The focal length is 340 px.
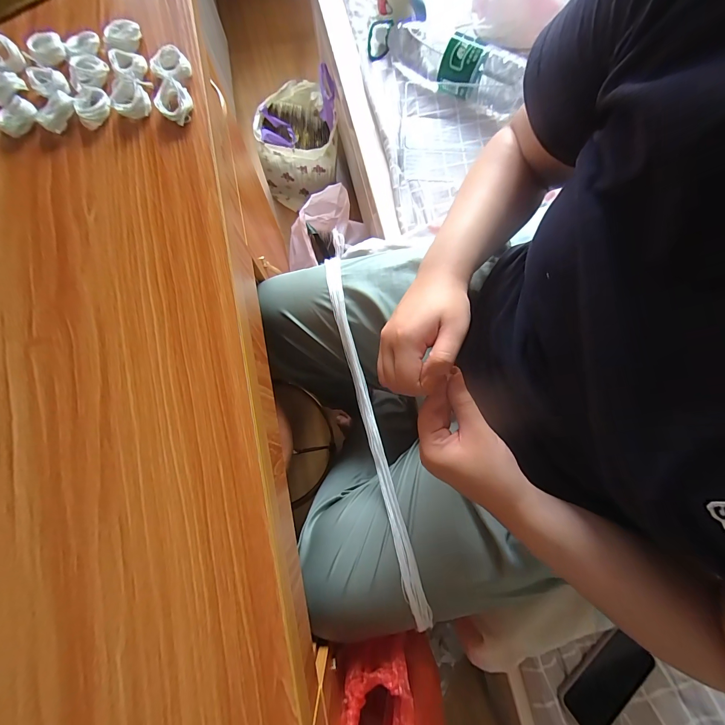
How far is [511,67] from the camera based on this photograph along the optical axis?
655 mm

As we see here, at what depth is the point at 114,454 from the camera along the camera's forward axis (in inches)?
8.80

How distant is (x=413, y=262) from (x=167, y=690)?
458mm

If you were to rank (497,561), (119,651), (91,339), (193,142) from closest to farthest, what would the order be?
(119,651) → (91,339) → (193,142) → (497,561)

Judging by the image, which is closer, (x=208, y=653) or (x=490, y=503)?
(x=208, y=653)

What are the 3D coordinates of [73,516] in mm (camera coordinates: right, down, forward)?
(-186, 99, 217)

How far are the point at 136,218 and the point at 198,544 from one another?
0.795 ft

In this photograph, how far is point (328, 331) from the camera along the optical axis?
48.1cm

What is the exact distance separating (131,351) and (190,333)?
0.137 ft

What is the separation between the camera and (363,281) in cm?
46.1

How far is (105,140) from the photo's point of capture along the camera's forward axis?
27.5 centimetres

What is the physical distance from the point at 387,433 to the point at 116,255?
0.526 m

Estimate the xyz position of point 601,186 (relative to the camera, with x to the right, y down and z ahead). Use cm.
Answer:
(15.6, -11.5, 21.9)

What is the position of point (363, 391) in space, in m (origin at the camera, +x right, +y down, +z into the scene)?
(0.001, 0.039, 0.454)

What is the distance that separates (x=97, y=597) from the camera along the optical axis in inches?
8.12

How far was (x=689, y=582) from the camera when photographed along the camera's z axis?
0.850 feet

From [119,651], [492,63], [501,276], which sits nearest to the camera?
[119,651]

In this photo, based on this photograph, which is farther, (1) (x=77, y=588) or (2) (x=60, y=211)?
(2) (x=60, y=211)

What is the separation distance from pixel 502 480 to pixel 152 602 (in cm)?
26.1

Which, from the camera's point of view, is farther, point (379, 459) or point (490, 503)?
point (379, 459)

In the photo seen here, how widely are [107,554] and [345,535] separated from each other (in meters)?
0.283

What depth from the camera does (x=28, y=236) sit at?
258 millimetres

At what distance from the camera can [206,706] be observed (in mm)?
195
